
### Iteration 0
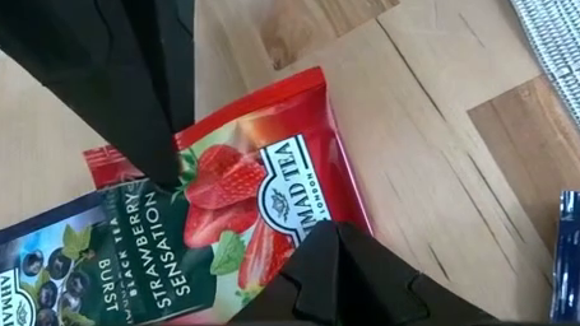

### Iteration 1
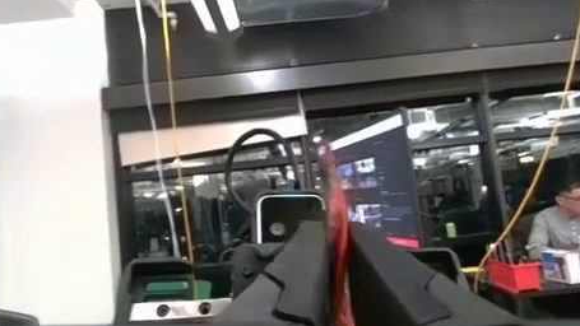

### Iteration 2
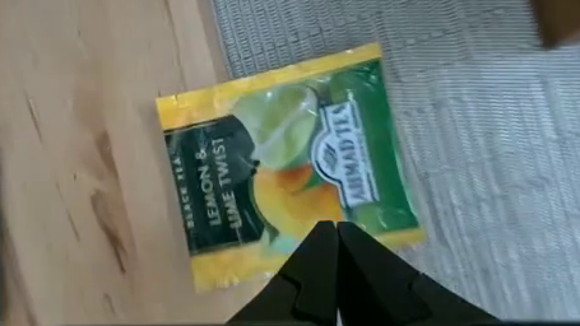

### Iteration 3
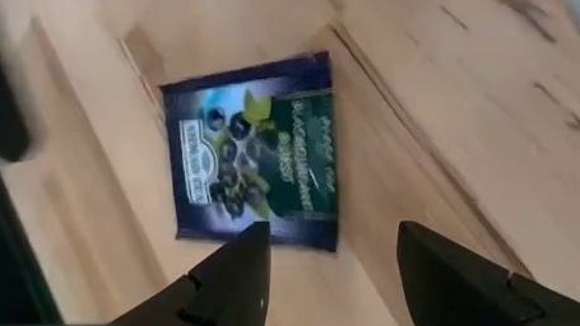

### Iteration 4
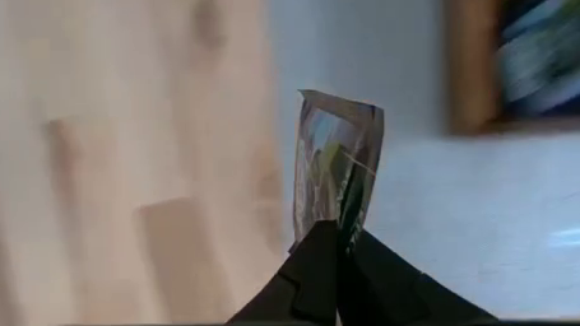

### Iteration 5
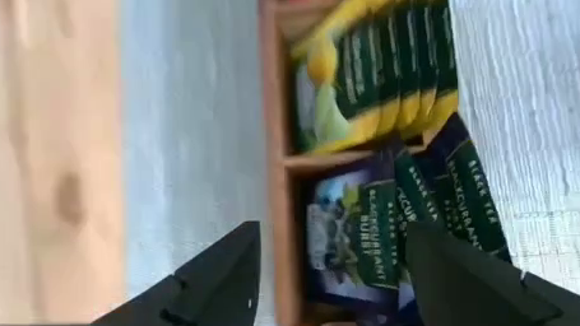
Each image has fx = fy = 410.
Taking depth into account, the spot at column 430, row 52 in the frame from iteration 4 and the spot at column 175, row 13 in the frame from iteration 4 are 14.9 centimeters apart.
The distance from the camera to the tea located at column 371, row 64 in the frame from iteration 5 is 16.7 centimeters.
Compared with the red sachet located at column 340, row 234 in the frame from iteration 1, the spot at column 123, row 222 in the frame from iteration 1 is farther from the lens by 343.7 centimeters.
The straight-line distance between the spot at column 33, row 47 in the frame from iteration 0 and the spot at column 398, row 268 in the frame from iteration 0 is 9.1 centimeters.
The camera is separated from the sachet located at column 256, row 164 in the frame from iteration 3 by 14.7 centimeters.
